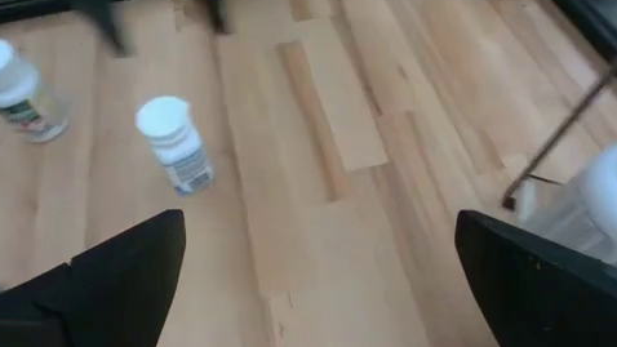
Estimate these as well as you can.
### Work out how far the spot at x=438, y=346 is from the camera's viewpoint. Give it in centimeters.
30.4

